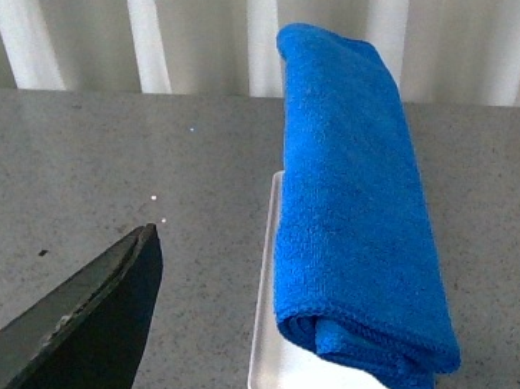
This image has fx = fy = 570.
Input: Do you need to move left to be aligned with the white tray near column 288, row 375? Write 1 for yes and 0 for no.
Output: 1
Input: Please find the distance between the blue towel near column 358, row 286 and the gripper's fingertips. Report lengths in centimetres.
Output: around 21.2 centimetres
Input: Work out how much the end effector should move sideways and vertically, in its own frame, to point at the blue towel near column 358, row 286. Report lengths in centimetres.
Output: 0.4 centimetres right, 15.5 centimetres down
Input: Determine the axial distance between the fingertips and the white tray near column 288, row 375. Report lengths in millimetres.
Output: around 174 millimetres
